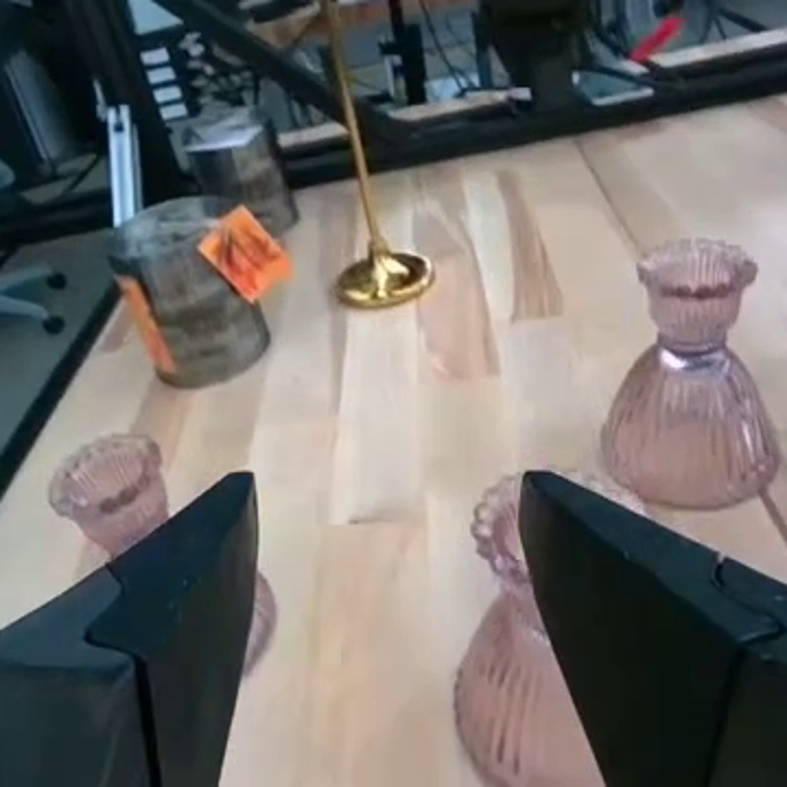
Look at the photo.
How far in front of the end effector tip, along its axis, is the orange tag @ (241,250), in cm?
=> Approximately 30.7 cm
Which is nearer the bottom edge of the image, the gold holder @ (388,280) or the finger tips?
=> The finger tips
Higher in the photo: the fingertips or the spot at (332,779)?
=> The fingertips
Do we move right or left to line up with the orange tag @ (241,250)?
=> Left
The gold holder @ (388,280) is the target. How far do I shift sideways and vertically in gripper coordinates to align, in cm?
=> 2.2 cm to the right; 4.3 cm down
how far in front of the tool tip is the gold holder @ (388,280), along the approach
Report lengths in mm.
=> Approximately 367 mm
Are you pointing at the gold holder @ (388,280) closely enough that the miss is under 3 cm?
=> No
